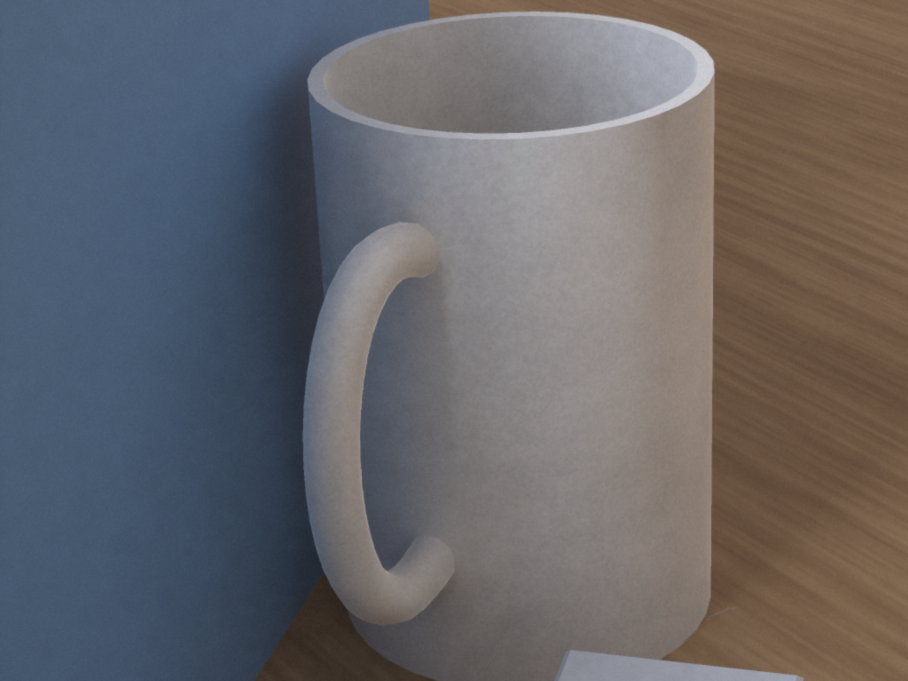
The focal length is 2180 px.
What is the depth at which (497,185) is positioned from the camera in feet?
1.258

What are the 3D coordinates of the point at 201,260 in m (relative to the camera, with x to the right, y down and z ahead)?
(-0.045, -0.014, 0.392)

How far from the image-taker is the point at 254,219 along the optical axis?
41.6 centimetres

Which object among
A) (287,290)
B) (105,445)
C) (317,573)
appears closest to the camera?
(105,445)

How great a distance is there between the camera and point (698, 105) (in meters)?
0.398

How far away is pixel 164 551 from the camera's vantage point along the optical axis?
1.267 ft

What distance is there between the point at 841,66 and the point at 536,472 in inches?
15.83

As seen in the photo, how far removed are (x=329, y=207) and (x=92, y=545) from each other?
0.086 m

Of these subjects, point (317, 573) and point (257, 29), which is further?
point (317, 573)

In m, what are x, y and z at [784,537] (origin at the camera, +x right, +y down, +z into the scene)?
(0.072, 0.043, 0.477)

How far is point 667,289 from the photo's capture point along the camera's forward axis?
1.326 ft

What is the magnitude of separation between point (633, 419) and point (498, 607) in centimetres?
4.6

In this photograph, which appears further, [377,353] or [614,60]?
[614,60]

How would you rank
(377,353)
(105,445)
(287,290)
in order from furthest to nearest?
1. (287,290)
2. (377,353)
3. (105,445)

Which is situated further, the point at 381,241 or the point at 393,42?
the point at 393,42

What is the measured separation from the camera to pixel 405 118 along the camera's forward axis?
44.8 centimetres

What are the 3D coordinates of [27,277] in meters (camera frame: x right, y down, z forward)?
(-0.064, -0.009, 0.327)

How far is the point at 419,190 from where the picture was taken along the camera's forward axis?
0.388 m

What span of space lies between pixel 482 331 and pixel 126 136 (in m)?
0.077

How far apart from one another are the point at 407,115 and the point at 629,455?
0.289 ft

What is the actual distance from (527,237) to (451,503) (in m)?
0.057

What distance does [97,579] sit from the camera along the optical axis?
0.360 m

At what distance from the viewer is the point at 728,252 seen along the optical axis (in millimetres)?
624
